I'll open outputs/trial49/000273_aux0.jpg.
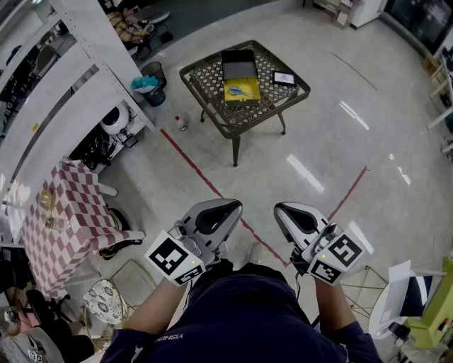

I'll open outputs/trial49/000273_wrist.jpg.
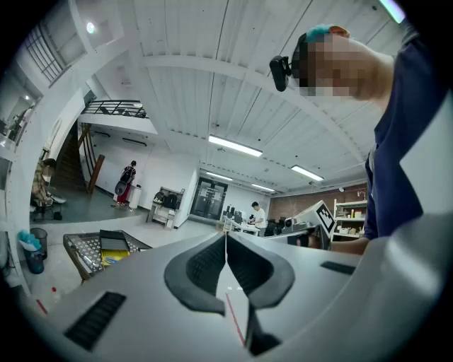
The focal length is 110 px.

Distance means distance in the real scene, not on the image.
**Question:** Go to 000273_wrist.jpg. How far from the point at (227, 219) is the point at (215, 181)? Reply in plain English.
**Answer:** About 199 cm.

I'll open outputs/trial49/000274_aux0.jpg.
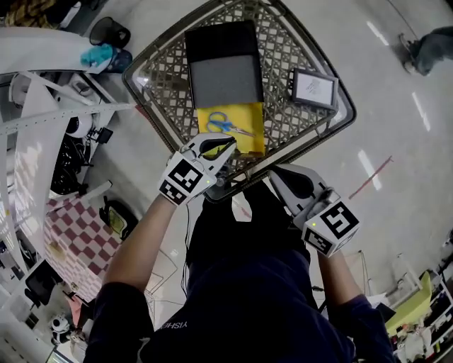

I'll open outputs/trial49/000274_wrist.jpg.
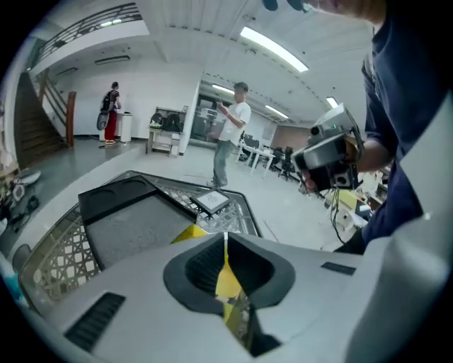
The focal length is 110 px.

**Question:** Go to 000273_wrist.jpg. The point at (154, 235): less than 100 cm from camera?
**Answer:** no

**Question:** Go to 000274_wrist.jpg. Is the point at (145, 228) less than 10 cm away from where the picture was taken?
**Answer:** no

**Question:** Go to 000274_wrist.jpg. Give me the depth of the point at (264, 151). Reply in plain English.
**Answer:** 290 cm from the camera.

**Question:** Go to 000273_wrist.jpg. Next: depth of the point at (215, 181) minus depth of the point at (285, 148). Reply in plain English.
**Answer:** The gap is 303 cm.

